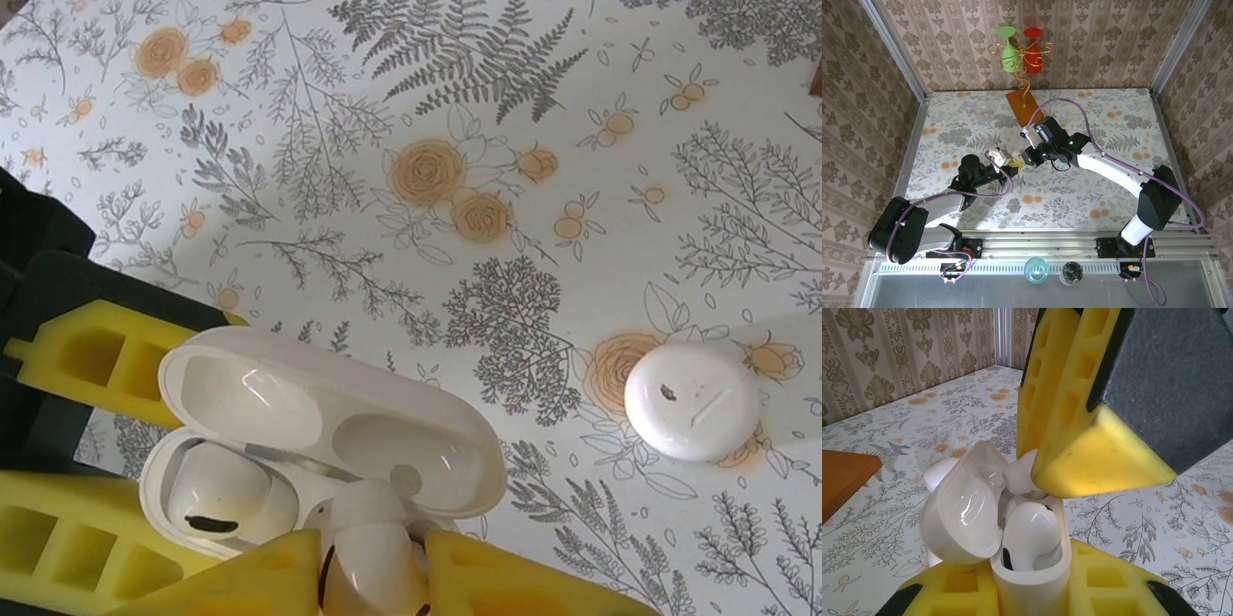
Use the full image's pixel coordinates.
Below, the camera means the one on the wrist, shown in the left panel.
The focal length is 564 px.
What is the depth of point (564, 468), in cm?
24.8
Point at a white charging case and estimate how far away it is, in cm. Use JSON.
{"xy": [334, 433], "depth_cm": 9.1}
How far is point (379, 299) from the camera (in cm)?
29.2
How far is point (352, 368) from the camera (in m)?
0.09
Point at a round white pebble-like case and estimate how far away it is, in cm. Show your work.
Pixel: (691, 399)
Endpoints: (692, 343), (692, 461)
Size in pixels = 461 - 343 = 118 px
Actual size ≈ 4.8 cm
Depth = focal length × actual size / size in pixels = 564 × 4.8 / 118 = 22.9 cm
